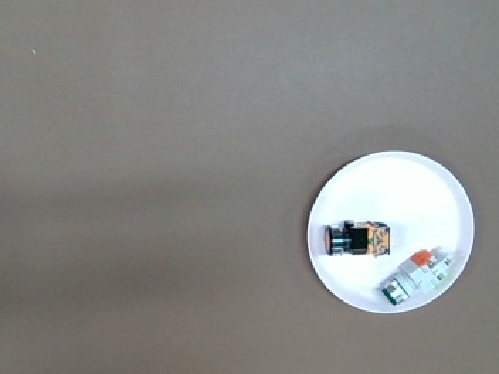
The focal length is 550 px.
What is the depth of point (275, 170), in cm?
61.8
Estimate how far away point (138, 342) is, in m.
0.660
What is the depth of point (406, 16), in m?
0.584
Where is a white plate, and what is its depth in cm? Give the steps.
Pixel: (404, 190)
Edge pixels: (308, 232), (474, 232)
Apparent span = 474 - 308 = 166 px
Physical span: about 18.4 cm
Distance = focal length * physical span / apparent span = 550 * 18.4 / 166 = 61.0 cm
